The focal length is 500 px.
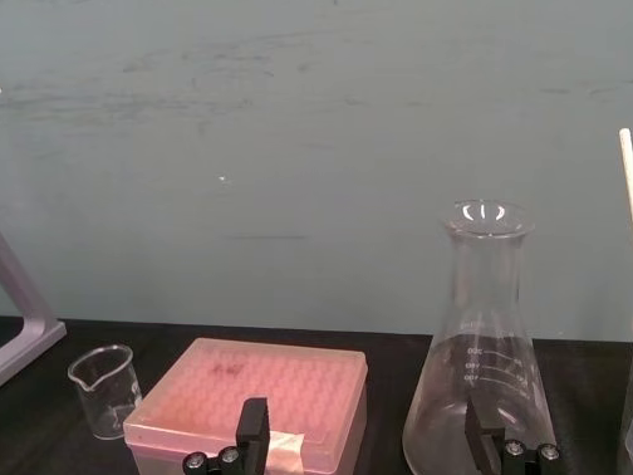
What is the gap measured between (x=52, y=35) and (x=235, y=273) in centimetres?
39.6

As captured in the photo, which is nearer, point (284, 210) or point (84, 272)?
point (284, 210)

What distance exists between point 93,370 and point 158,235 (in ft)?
1.393

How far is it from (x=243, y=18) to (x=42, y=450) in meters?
0.484

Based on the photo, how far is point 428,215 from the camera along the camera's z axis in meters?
0.628

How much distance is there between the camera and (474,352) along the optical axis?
231mm

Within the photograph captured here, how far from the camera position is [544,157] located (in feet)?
1.854

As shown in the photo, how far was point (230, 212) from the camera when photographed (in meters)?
0.697

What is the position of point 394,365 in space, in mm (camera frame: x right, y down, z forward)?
(59, 95, 366)

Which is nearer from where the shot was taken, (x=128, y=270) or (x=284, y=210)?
(x=284, y=210)

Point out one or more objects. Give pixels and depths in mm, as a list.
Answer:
- pink box (215, 393): 282 mm

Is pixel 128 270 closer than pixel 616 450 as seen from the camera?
No

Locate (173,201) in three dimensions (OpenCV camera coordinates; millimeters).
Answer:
(-202, -51, 711)

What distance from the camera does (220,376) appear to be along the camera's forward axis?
0.295 m

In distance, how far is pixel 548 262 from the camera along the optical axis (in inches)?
24.17

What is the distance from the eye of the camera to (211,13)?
1.949 feet

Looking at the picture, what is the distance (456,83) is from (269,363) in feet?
1.333

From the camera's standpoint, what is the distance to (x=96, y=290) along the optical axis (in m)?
0.814
